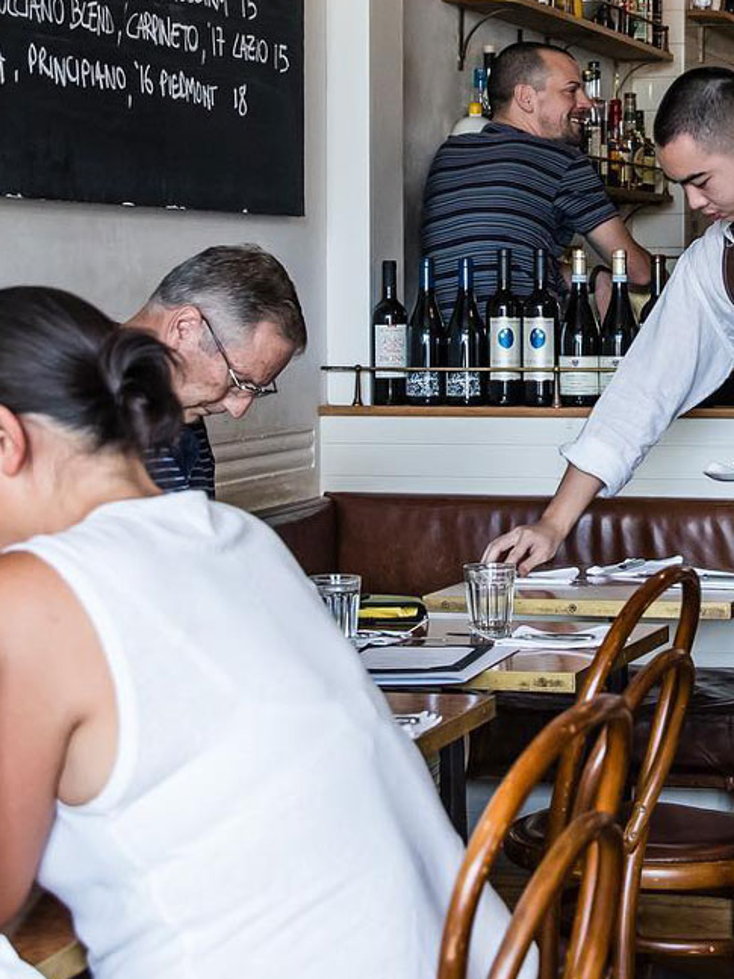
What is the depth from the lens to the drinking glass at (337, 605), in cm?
300.0
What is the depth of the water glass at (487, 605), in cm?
326.0
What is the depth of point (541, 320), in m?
5.156
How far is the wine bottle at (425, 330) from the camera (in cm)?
529.3
